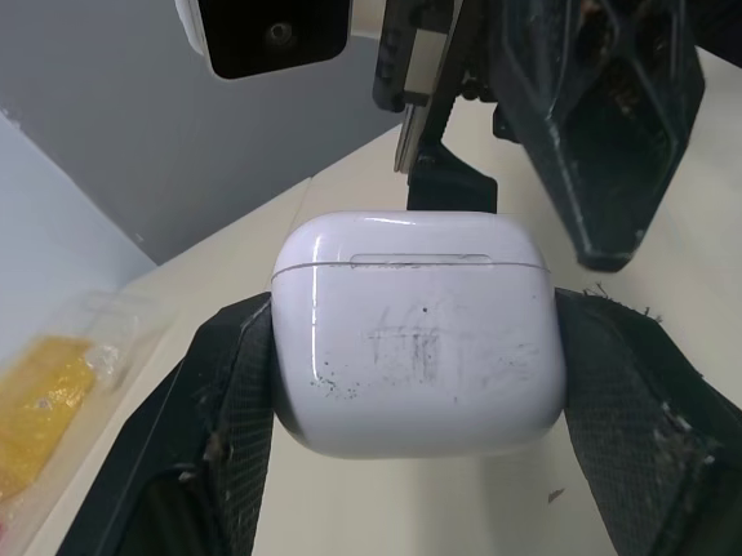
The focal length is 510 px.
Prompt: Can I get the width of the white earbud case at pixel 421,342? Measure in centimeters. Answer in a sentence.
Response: The true width of the white earbud case at pixel 421,342 is 4.9 centimeters.

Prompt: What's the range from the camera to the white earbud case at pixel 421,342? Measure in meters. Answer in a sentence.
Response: In this image, the depth of the white earbud case at pixel 421,342 is roughly 0.082 meters.

